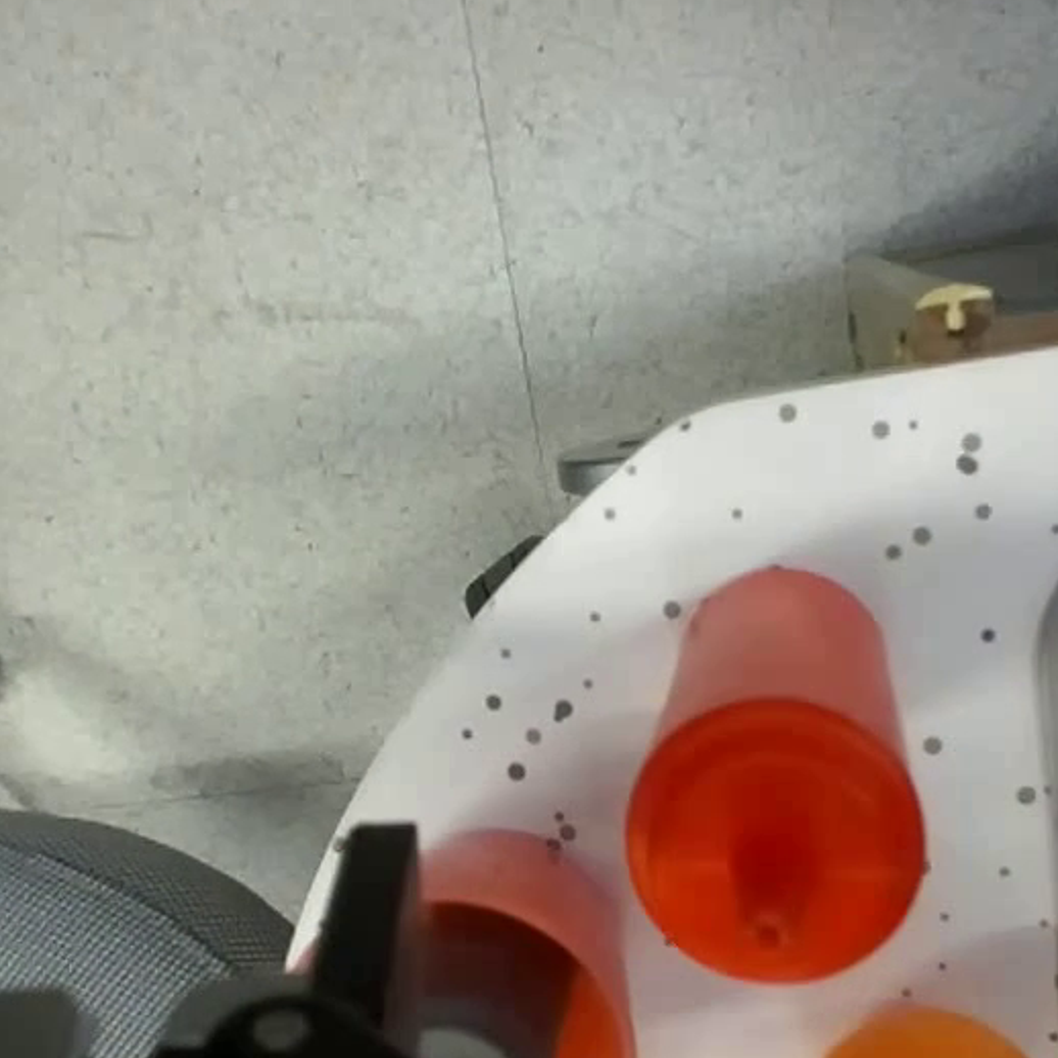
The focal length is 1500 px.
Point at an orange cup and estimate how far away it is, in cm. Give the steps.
Position in the image: (775, 818)
Edge pixels: (629, 809), (900, 749)
Size in the image = √((900 − 629)² + (809 − 749)²) = 278 px
Physical size ≈ 3.2 cm
Distance from the camera = focal length × physical size ÷ size in the image = 1500 × 3.2 ÷ 278 = 17.3 cm
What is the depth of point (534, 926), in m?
0.232
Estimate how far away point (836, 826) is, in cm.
16.5
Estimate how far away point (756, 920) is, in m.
0.169
